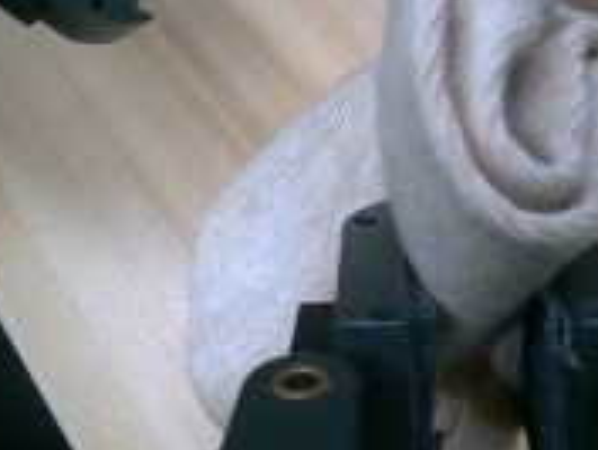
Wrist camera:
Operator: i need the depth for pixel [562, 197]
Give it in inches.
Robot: Roughly 2.7 in.
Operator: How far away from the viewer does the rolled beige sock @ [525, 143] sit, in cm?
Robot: It's 7.1 cm away.
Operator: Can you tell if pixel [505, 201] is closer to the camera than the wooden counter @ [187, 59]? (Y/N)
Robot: Y
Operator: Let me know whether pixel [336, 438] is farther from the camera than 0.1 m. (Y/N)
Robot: N
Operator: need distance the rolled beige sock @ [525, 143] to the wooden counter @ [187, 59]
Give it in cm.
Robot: Best guess: 17.9 cm.
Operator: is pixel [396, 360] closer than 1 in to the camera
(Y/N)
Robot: N
